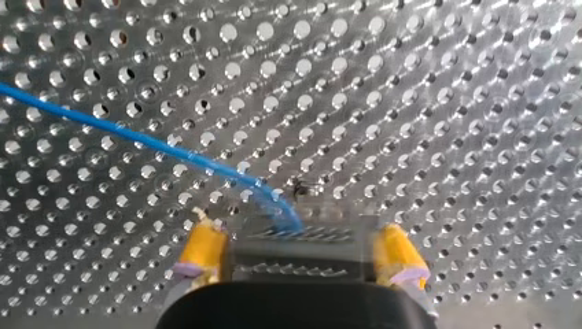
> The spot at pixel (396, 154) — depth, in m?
0.254 m from the camera.
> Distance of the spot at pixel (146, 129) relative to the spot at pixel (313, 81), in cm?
Just about 10.4 cm.
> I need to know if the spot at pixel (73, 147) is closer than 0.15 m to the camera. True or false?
false
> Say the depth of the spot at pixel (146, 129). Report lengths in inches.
Somewhere near 9.8 in.
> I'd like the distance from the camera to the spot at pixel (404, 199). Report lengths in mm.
That's 266 mm.
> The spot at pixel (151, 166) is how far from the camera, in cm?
Estimated at 25.9 cm.
